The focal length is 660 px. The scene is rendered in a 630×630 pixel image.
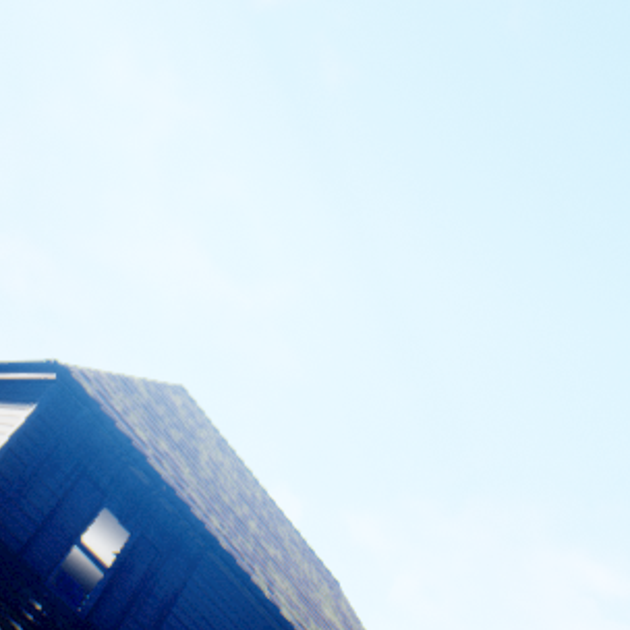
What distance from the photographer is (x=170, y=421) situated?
50.7ft

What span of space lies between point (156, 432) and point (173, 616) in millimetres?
3336

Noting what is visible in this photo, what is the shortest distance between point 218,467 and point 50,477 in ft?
22.6

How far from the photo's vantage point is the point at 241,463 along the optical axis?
20.9 m

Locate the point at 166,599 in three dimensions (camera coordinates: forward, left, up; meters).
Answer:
(12.54, 2.79, -5.12)

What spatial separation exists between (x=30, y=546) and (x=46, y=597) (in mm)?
822

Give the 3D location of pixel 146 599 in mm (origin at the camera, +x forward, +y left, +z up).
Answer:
(12189, 3087, -4987)

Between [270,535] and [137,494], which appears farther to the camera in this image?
[270,535]

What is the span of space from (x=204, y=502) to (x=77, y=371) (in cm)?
428

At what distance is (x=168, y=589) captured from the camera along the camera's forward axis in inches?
496

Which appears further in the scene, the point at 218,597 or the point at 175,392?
the point at 175,392

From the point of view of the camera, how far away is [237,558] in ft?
45.0

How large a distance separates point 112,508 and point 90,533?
5811 millimetres

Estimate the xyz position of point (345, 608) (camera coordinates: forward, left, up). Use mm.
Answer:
(22496, -772, -9207)

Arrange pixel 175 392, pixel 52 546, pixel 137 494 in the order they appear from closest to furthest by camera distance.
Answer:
pixel 52 546
pixel 137 494
pixel 175 392

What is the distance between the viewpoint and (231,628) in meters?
13.7

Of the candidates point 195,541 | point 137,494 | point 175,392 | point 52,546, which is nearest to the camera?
point 52,546

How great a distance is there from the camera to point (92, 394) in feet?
36.8

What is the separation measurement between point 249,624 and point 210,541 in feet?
7.93

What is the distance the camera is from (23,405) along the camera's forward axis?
1094 centimetres

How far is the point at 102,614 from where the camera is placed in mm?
11451

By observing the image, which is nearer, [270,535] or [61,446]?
[61,446]

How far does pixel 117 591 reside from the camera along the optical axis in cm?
1169
